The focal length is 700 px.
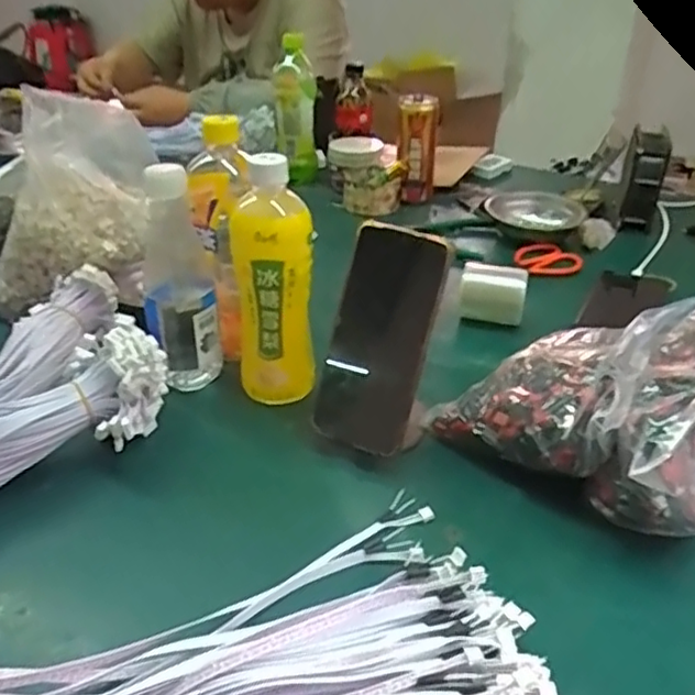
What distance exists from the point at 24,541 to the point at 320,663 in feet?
0.760

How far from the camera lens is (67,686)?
0.351 metres

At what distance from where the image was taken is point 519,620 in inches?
15.18

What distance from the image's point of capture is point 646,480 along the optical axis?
407 mm

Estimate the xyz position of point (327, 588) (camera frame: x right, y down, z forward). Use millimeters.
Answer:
(-13, 149, 428)

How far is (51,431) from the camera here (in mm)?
500

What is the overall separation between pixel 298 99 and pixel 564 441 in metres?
0.715

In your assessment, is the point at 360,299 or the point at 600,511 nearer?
the point at 600,511

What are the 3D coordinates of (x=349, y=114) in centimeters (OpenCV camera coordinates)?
(0.3, -36.7, 109.8)

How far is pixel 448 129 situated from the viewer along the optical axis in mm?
2431

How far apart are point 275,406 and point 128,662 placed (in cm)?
26.7

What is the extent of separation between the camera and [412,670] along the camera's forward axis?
0.364 metres

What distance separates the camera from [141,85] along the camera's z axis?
1.506m

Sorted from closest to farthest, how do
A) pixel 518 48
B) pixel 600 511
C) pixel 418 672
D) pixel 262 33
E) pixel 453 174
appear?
pixel 418 672
pixel 600 511
pixel 453 174
pixel 262 33
pixel 518 48

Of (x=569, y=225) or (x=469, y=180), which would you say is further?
(x=469, y=180)

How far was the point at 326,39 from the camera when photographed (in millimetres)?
1353

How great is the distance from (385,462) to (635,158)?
0.573m

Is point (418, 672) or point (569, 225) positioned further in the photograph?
point (569, 225)

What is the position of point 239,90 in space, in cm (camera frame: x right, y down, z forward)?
(-21.7, -51.3, 139.1)

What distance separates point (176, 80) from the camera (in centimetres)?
155.1

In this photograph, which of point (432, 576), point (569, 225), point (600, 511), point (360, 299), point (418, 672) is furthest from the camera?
point (569, 225)

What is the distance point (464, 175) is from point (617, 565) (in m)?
0.735

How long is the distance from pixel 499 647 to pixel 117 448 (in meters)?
0.314
